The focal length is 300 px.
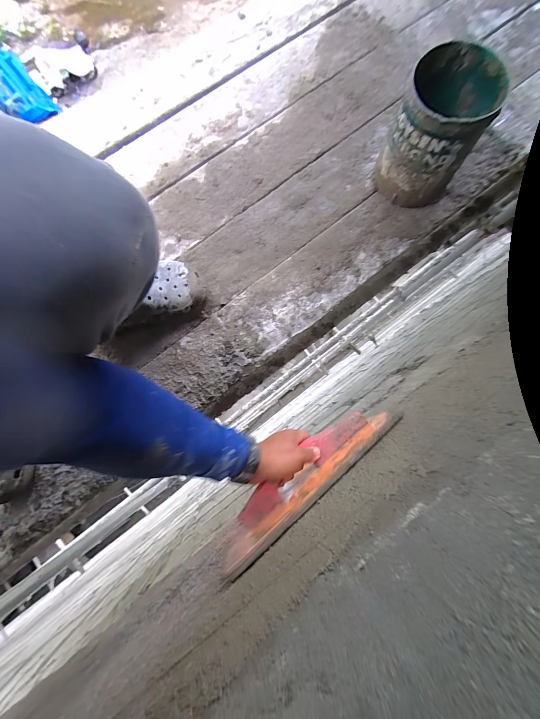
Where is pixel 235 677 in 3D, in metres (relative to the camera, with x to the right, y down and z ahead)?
(-0.026, 0.241, 0.224)

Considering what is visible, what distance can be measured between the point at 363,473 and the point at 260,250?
517 millimetres

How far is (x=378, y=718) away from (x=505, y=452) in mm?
195

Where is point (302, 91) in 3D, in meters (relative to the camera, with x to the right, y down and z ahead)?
(0.084, -0.686, 0.756)

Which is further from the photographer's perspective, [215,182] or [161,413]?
[215,182]

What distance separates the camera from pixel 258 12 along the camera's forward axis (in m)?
0.804

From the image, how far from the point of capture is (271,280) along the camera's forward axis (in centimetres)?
66.2

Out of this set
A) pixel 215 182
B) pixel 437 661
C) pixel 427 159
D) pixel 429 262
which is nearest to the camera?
pixel 437 661

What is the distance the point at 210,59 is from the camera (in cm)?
76.8

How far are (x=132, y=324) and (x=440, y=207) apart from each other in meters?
0.741

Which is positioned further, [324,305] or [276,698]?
[324,305]

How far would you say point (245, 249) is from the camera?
0.678 m

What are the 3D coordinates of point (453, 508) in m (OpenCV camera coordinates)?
(0.139, 0.113, 0.224)

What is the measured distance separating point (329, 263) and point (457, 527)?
1.853 ft

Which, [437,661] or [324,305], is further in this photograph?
[324,305]

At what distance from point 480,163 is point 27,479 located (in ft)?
3.987

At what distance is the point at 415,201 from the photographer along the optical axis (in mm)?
664

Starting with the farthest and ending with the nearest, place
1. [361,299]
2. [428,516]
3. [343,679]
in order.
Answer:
1. [361,299]
2. [428,516]
3. [343,679]

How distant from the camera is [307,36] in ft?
2.643

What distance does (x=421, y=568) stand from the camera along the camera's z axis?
195mm

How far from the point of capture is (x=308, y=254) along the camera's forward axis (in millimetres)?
672

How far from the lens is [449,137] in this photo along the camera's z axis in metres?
0.519
